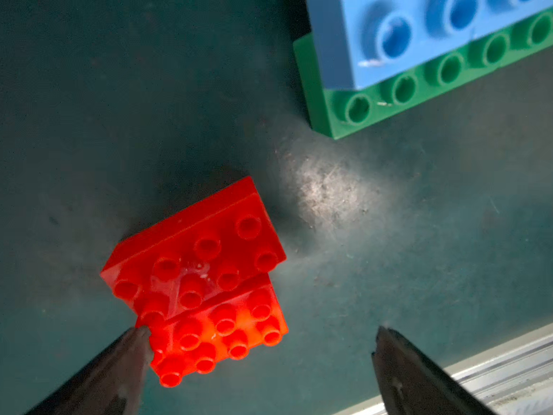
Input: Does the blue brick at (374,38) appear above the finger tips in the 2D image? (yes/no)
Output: Yes.
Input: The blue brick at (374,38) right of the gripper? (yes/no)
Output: yes
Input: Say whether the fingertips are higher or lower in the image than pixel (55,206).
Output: In the image, the fingertips appear lower than pixel (55,206).
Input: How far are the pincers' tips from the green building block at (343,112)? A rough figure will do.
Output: About 8 centimeters straight-line.
